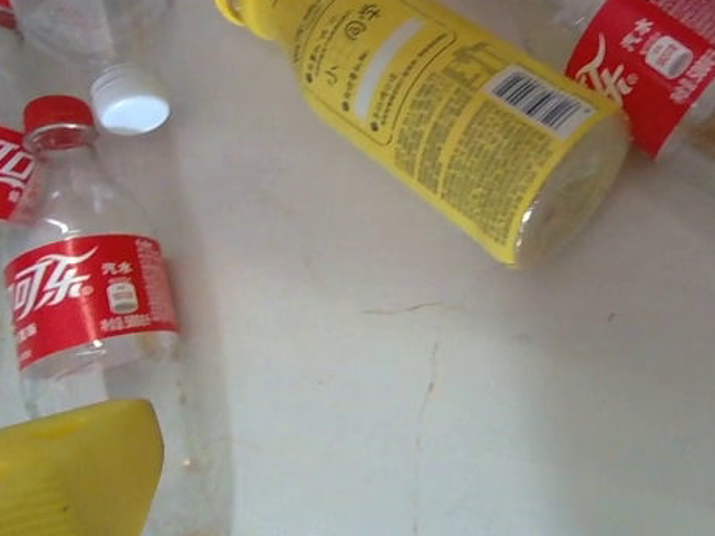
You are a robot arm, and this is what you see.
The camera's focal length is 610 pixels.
When pixel columns are numbered from the left, which object has the smaller column index, the yellow bottle @ column 424, row 98 or the white cap @ column 132, row 99?
The white cap.
If this image were mirrored left-to-right, would the white cap @ column 132, row 99 then be to the left or right of the yellow bottle @ column 424, row 98?
Right.
